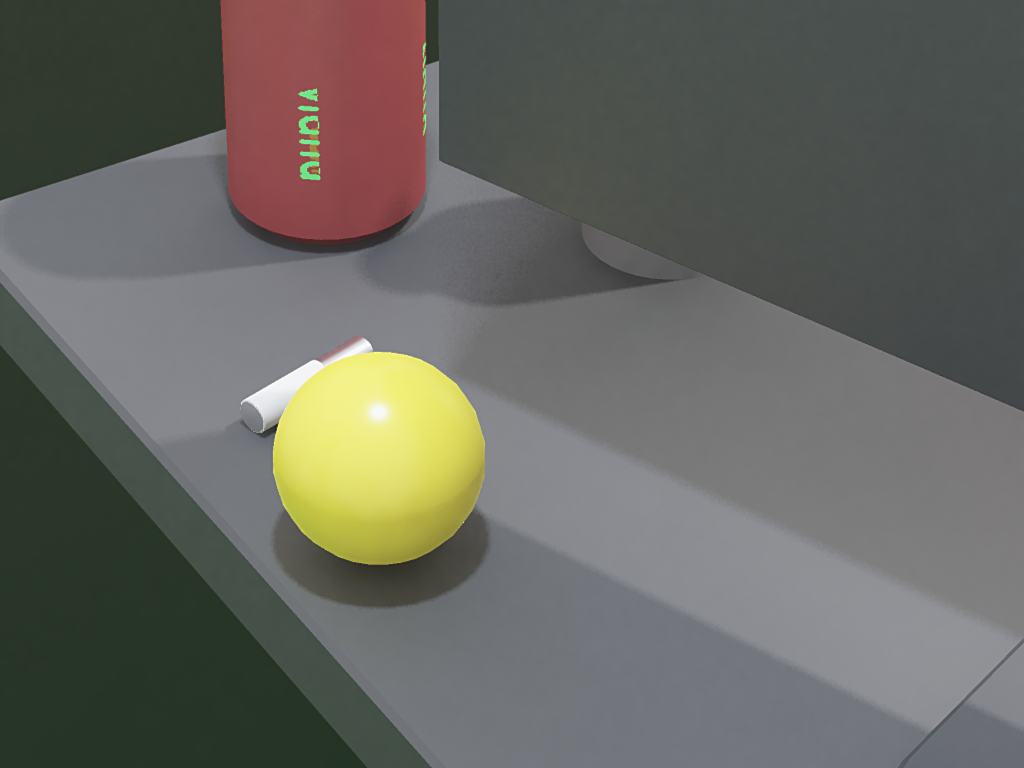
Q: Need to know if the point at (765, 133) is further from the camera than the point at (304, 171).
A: No
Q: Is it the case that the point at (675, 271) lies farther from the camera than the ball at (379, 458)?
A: Yes
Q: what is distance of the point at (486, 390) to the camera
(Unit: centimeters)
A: 102.0 cm
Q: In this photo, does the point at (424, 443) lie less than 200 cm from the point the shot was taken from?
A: Yes
